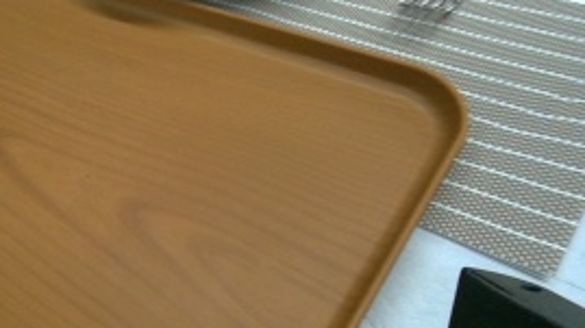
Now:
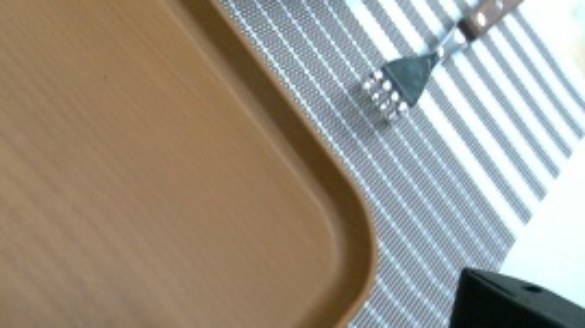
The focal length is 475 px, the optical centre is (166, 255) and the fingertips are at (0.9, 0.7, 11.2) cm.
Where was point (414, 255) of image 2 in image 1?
[518, 87]
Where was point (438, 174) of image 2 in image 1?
[527, 20]
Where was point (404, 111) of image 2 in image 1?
out of view
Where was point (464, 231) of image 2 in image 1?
[584, 47]
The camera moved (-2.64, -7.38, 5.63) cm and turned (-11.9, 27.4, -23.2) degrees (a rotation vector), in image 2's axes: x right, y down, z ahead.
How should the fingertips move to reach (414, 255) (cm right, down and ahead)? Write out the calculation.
Match in image 1: (518, 87)
Lens distortion: small
Without the rotation = (518, 87) rotated by (11.9, -27.4, 23.2) degrees = (304, 111)
Disparity in y = 111 - 255 = -144 px
Pixels from centre = 111 - 255 = -144 px
Depth = (focal length * move down - pixels from centre * move ahead) / disparity = (475 * (-7.38) - (-144) * 5.63) / (-144) = (-3505.5 - (-810.72)) / (-144) = -2694.78 / (-144) = 18.7 cm
Right of the camera = (x - centre x) * depth / focal length = (414 - 166) * 18.7 / 475 = 9.8 cm
Down from the camera = (y - centre y) * depth / focal length = (255 - 255) * 18.7 / 475 = 0.0 cm
Offset = (right, down, depth) - fingertips = (9.8, 0.0, 18.7) - (0.9, 0.7, 11.2) = (8.9, -0.7, 7.5) cm
Is that point where the fingertips would close? no
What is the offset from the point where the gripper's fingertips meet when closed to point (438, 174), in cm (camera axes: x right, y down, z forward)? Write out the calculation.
Match in image 1: (527, 20)
Lens distortion: small
Without the rotation = (527, 20) rotated by (11.9, -27.4, 23.2) degrees = (335, 62)
Disparity in y = 62 - 174 = -112 px
Pixels from centre = 62 - 255 = -193 px
Depth = (focal length * move down - pixels from centre * move ahead) / disparity = (475 * (-7.38) - (-193) * 5.63) / (-112) = (-3505.5 - (-1086.59)) / (-112) = -2418.91 / (-112) = 21.6 cm
Right of the camera = (x - centre x) * depth / focal length = (438 - 166) * 21.6 / 475 = 12.4 cm
Down from the camera = (y - centre y) * depth / focal length = (174 - 255) * 21.6 / 475 = -3.7 cm
Offset = (right, down, depth) - fingertips = (12.4, -3.7, 21.6) - (0.9, 0.7, 11.2) = (11.5, -4.4, 10.4) cm
Is that point where the fingertips would close? no
